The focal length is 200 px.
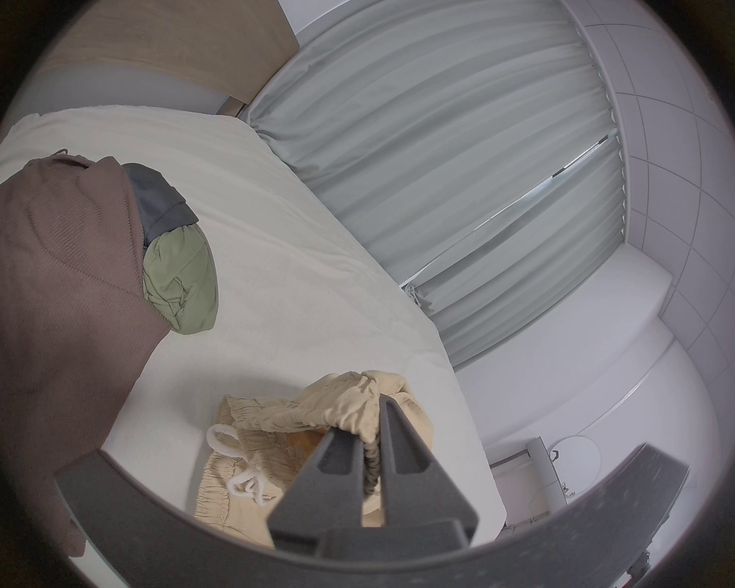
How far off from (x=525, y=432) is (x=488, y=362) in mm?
901

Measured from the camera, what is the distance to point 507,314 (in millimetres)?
1614

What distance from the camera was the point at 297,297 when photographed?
1.288ft

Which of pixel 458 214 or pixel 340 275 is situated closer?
pixel 340 275

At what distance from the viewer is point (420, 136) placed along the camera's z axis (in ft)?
2.779

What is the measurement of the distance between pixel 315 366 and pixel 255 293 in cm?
15.8

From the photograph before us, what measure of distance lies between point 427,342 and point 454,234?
70.1cm

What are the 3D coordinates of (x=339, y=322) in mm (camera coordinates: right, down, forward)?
(-67, 66, 469)

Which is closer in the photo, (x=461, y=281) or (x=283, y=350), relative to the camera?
(x=283, y=350)

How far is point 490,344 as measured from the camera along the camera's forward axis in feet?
5.998

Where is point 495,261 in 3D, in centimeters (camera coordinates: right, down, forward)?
(94.1, -24.0, 129.4)

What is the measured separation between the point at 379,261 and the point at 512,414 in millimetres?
2056

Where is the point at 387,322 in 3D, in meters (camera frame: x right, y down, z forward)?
(0.075, 0.104, 0.743)

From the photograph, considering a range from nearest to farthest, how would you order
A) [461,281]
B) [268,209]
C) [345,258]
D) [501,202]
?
[268,209] → [345,258] → [501,202] → [461,281]

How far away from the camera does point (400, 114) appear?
0.774 metres

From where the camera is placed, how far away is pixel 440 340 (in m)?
1.467

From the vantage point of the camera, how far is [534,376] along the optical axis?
5.147ft

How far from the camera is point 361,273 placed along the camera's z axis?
2.722 feet

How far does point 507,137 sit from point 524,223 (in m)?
0.591

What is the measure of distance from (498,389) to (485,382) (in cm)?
15.6

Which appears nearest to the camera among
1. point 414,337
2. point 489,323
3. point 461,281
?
point 414,337

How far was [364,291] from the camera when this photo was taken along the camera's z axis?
0.728 metres
